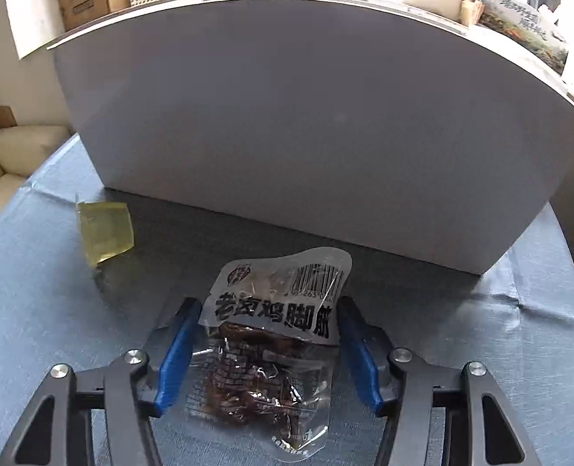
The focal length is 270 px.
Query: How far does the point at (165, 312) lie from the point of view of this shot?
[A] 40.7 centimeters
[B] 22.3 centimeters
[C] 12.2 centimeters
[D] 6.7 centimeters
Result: C
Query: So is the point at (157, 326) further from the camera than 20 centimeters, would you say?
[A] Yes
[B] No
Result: B
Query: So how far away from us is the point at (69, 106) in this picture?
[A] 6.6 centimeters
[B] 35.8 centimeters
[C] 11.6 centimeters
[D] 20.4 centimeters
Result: C
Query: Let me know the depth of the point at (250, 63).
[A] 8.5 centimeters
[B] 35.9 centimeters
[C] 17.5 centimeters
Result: A
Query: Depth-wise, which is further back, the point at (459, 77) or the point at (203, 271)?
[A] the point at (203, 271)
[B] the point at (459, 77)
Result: A
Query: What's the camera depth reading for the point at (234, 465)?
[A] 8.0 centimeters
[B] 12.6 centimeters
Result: A
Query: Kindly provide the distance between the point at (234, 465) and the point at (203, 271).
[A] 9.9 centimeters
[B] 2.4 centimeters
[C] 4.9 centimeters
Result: A
